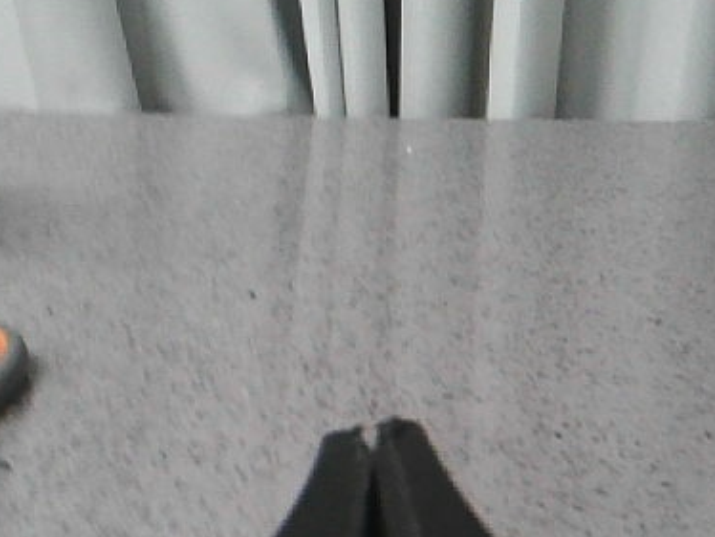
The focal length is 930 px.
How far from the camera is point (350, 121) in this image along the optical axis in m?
0.594

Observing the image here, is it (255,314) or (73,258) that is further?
(73,258)

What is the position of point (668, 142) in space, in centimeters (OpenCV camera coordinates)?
(18.5, -7.5, 55.4)

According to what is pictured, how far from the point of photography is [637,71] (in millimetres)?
611

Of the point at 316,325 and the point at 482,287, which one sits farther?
the point at 482,287

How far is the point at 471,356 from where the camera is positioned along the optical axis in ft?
1.073

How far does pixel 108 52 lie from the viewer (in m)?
0.608

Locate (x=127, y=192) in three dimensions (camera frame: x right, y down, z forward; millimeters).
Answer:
(-117, -39, 479)

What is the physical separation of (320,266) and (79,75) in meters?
0.295

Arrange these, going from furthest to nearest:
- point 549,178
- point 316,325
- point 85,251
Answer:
point 549,178 → point 85,251 → point 316,325

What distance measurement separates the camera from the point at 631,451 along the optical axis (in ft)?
0.906

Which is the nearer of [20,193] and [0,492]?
[0,492]

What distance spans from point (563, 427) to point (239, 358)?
0.112 meters

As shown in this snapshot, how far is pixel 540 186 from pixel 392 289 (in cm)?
14.6

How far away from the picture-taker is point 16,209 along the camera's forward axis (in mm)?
459

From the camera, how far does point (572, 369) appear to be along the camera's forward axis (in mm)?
318

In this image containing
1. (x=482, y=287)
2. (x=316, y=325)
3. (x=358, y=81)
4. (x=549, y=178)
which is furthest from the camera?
(x=358, y=81)

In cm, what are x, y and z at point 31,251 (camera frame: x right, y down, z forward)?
(-14.1, -0.8, 41.1)

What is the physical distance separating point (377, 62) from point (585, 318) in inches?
12.36

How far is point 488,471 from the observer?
10.59 inches

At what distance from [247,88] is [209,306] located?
1.028ft

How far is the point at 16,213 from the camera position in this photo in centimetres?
45.4

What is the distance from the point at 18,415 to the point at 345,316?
12.0 cm
